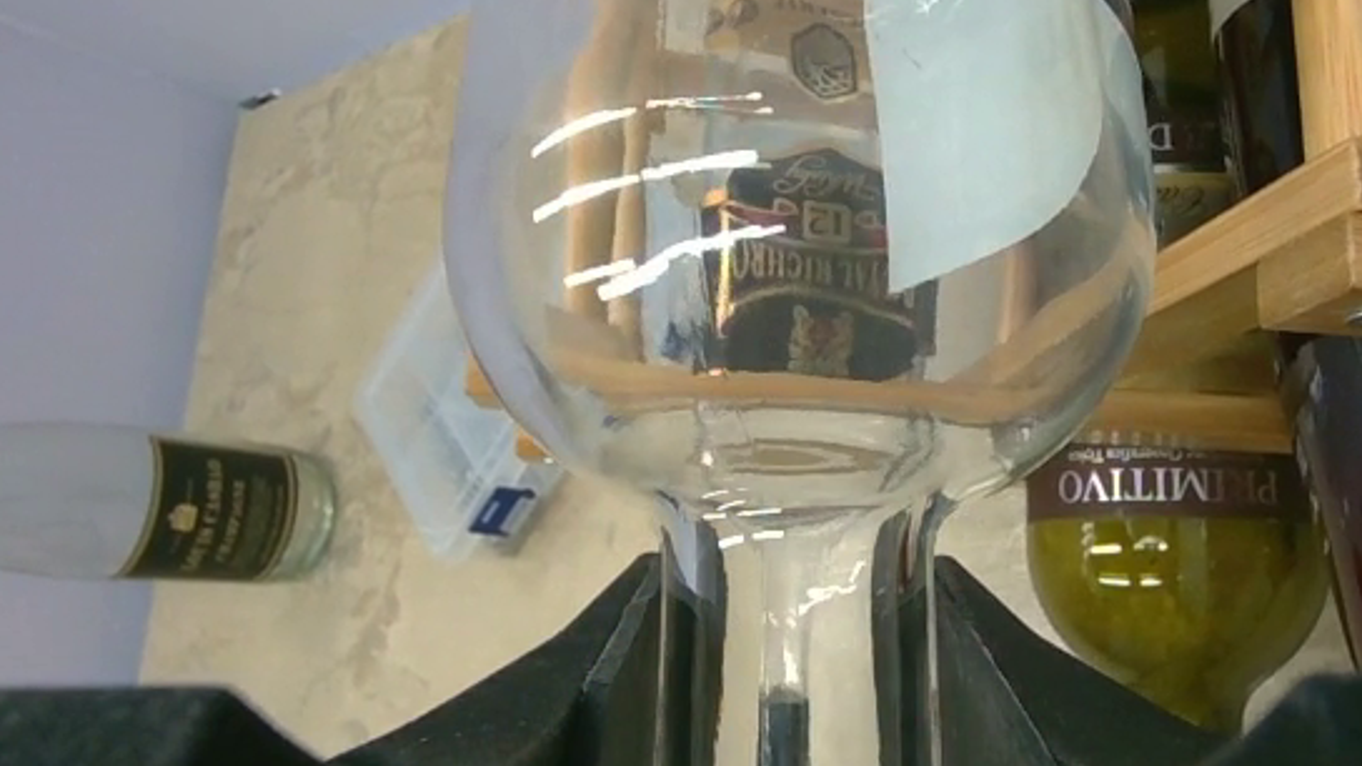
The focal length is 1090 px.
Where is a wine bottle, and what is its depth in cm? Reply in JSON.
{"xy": [73, 501], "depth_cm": 54.9}
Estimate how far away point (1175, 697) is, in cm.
26.1
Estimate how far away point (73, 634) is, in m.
0.75
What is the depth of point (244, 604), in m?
0.70
